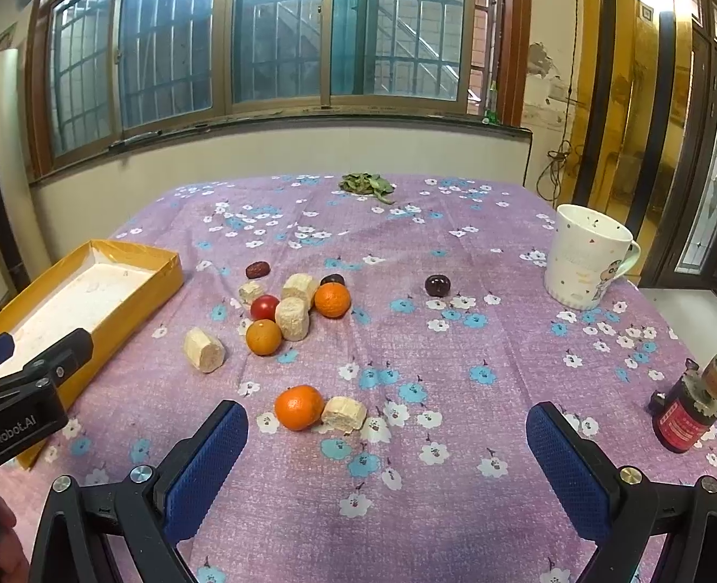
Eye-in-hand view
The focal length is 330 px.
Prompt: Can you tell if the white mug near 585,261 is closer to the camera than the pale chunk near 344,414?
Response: No

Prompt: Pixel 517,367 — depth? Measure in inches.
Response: About 10.3 inches from the camera.

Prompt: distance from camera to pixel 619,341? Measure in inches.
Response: About 11.2 inches.

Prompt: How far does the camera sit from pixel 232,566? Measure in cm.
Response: 13.4 centimeters from the camera.

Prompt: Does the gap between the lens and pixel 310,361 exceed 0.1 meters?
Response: Yes

